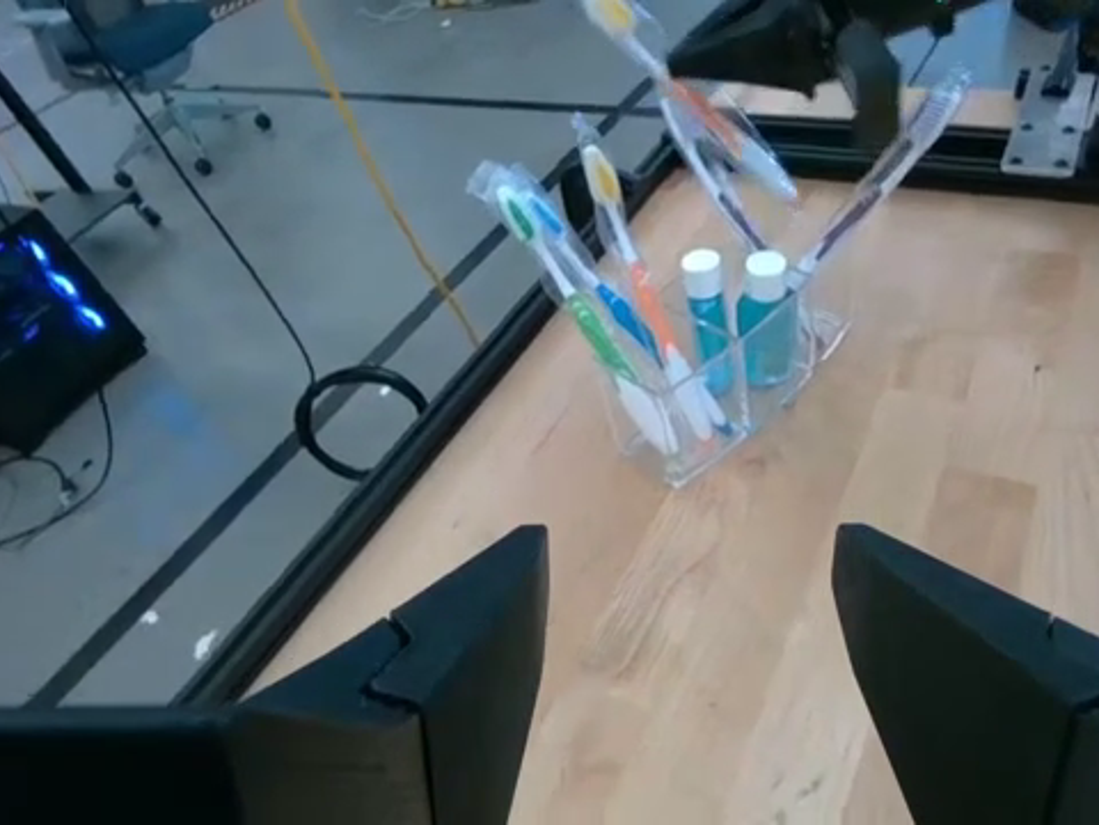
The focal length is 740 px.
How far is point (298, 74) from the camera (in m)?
3.69
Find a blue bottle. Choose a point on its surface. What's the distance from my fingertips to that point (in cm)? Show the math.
Where the fingertips would meet: pixel (688, 550), depth ≈ 11.0 cm
Blue bottle: pixel (763, 308), depth ≈ 42.3 cm
Forward = object depth - fingertip depth = 42.3 - 11.0 = 31.3 cm
Right of the fingertips ≈ 7.2 cm
Down from the fingertips ≈ -8.3 cm
Straight-line distance = √(forward² + right² + down²) = √(31.3² + 7.2² + (-8.3)²) = 33.2 cm
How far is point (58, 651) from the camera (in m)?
1.50
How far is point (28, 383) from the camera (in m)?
1.98
